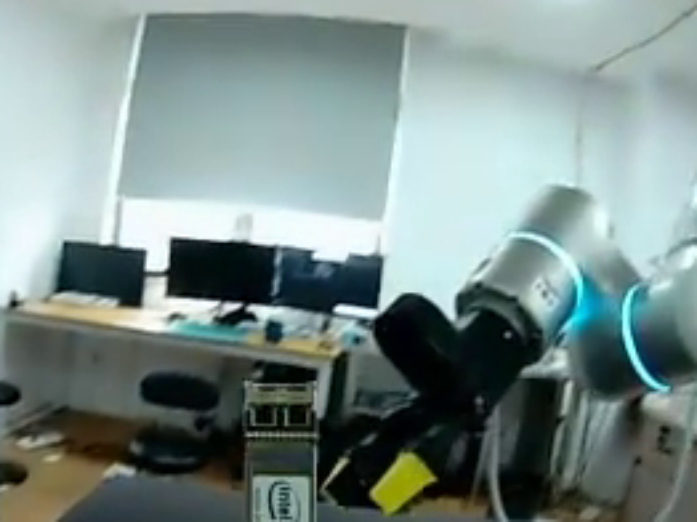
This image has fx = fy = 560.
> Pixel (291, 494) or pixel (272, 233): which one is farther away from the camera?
Pixel (272, 233)
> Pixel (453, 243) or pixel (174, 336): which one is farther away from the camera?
Pixel (453, 243)
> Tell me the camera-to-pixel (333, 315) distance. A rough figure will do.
10 ft
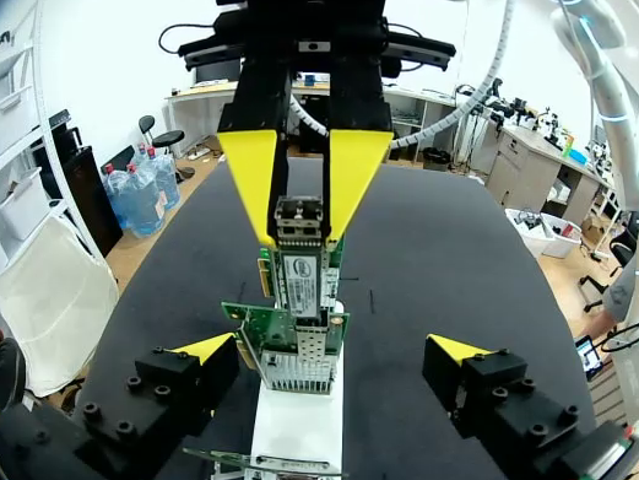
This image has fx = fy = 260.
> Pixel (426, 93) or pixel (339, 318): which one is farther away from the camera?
Pixel (426, 93)
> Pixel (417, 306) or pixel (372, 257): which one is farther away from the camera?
Pixel (372, 257)
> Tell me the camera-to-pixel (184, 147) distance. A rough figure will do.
8 ft
